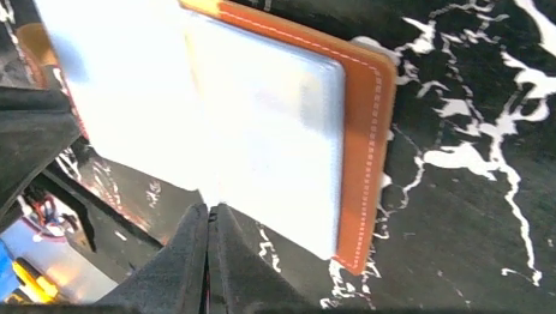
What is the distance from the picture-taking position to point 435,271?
0.188 m

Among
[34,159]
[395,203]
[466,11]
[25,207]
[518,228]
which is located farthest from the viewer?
[25,207]

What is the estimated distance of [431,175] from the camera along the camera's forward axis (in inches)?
6.28

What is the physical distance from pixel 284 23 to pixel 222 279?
0.084m

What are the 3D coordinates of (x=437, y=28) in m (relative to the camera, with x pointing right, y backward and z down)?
(0.037, -0.128, -0.031)

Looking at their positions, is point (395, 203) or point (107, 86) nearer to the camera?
point (395, 203)

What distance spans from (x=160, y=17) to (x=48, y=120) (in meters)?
0.063

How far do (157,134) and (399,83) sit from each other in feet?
0.361

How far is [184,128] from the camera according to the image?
0.204 metres

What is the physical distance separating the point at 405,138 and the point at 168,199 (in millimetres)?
163

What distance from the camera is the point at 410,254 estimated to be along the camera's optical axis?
19.1 centimetres

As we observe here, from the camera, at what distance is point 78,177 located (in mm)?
359

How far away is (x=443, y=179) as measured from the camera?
158 mm

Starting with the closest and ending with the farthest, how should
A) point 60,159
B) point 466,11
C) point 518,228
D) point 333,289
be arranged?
point 466,11 < point 518,228 < point 333,289 < point 60,159

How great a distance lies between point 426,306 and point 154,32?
142mm

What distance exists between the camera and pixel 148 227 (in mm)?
335

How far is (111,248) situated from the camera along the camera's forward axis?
0.431 metres

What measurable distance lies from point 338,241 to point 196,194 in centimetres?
8.5

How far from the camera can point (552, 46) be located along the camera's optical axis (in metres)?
0.116

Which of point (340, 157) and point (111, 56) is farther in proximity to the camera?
point (111, 56)

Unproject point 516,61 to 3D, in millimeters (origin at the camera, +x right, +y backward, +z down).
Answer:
(53, -122, -21)

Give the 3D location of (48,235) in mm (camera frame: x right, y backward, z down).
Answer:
(-240, -521, 82)

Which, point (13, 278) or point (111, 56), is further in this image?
point (13, 278)
